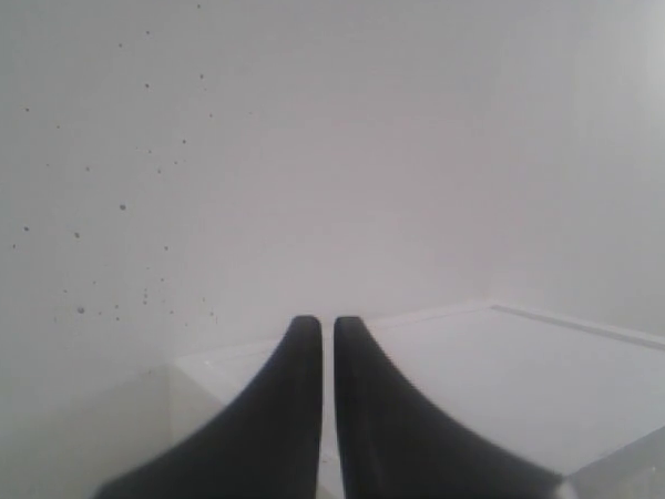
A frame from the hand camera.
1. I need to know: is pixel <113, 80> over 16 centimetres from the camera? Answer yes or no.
Yes
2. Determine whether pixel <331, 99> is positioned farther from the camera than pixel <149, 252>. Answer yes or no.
Yes
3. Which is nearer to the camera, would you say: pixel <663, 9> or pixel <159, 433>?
Pixel <159, 433>
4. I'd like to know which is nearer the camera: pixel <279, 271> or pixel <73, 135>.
Pixel <73, 135>
